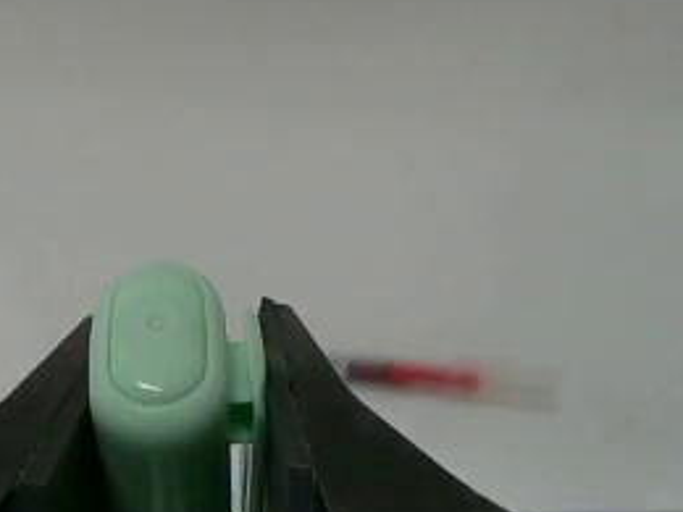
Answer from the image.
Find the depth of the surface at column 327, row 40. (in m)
0.504 m
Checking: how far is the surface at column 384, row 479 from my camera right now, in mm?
87 mm
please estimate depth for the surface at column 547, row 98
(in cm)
43.3 cm
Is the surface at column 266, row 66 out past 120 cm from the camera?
No
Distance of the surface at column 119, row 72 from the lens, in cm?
56.5 cm
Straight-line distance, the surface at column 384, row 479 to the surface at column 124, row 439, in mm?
32 mm
